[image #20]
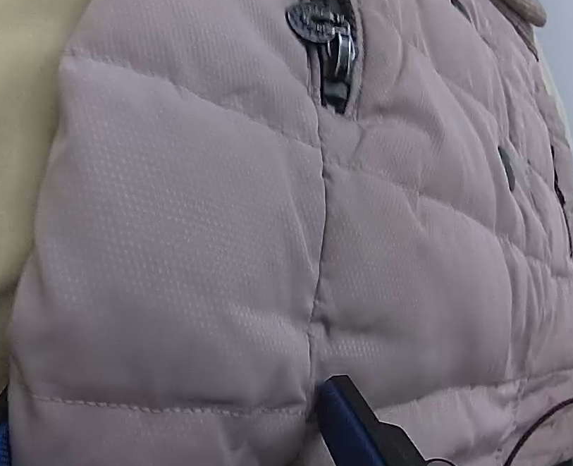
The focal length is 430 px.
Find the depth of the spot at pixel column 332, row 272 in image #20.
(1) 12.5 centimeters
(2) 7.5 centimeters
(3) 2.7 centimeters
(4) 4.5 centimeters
(1)

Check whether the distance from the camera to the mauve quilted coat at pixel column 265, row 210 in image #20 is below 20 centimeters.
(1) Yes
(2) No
(1)

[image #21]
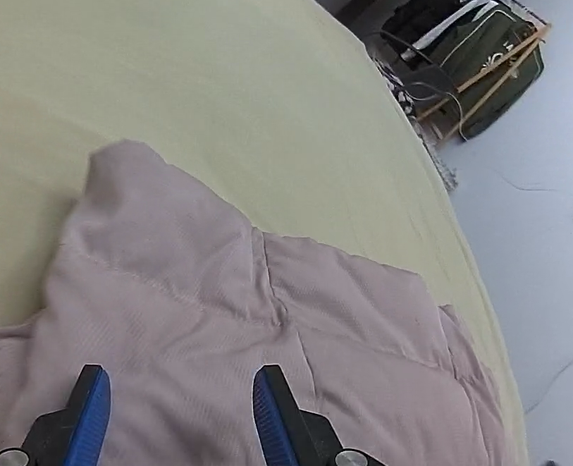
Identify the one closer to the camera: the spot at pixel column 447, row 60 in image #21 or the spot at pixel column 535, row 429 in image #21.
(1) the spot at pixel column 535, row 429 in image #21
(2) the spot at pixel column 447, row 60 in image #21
(1)

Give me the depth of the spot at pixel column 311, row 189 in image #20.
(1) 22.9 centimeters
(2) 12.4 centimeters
(2)

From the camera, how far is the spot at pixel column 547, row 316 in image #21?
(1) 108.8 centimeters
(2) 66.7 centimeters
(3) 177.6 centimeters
(3)

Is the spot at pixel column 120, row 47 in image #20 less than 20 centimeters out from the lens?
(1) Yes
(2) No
(1)

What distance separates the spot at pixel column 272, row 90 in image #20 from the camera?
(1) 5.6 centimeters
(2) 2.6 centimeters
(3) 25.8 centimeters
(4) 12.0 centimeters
(4)

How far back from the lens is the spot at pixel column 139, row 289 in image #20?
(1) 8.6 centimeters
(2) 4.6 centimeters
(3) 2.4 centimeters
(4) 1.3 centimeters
(1)

